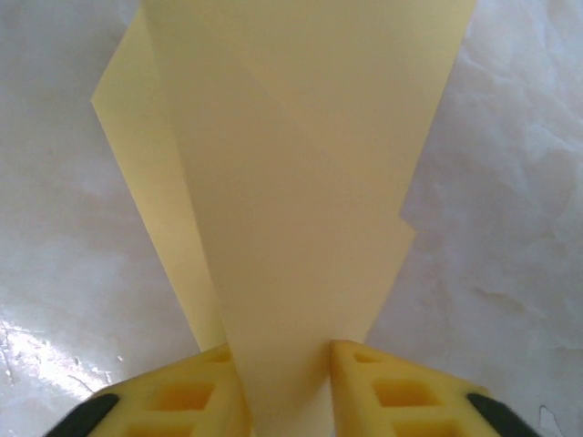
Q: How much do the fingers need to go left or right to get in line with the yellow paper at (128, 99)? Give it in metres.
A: 0.048 metres left
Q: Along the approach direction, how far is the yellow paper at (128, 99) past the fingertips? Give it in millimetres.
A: 40 millimetres
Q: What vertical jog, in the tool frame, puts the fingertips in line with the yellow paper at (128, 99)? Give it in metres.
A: 0.060 metres up
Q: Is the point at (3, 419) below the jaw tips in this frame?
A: yes
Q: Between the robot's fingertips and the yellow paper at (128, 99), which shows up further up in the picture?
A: the yellow paper at (128, 99)
